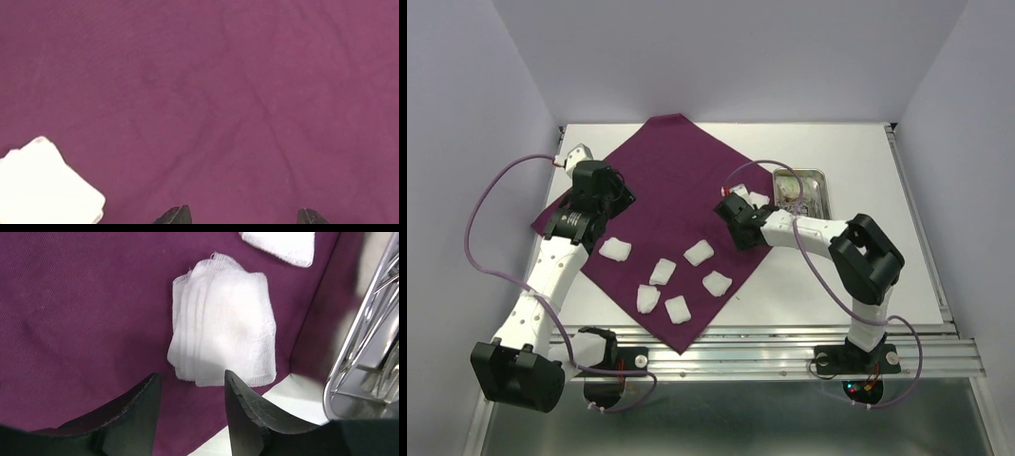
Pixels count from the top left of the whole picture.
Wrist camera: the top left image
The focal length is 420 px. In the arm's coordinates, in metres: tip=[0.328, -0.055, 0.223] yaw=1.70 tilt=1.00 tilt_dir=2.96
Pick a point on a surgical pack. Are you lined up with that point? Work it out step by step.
Surgical pack: pixel (38, 196)
Spot straight below the gripper: (141, 200)
Offset right in the picture ≈ -0.074 m
Offset up in the picture ≈ 0.005 m
Picture right, in the arm's axes = (cos(yaw), sin(yaw)) = (cos(1.70), sin(1.70)) = (-0.129, 0.992)
Picture up, in the arm's axes = (-sin(yaw), cos(yaw)) = (-0.992, -0.129)
Move = offset right × picture right + offset up × picture up = -0.074 × (-0.129, 0.992) + 0.005 × (-0.992, -0.129) = (0.005, -0.074) m
Goal = tip + move = (0.328, -0.055) + (0.005, -0.074) = (0.333, -0.129) m
Distance to move = √(0.005² + (-0.074)²) = 0.074 m
Lined up (within 0.02 m)? 0.074 ≥ 0.02, so no
